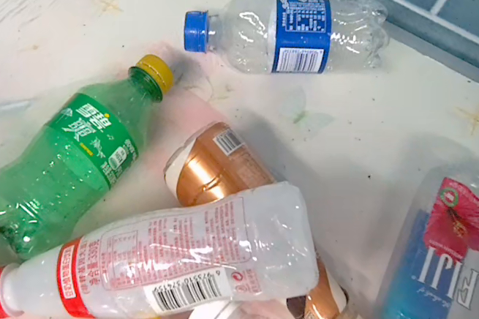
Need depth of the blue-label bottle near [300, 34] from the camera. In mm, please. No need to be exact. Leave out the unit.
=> 376
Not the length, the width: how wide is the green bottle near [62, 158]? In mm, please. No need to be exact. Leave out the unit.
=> 58
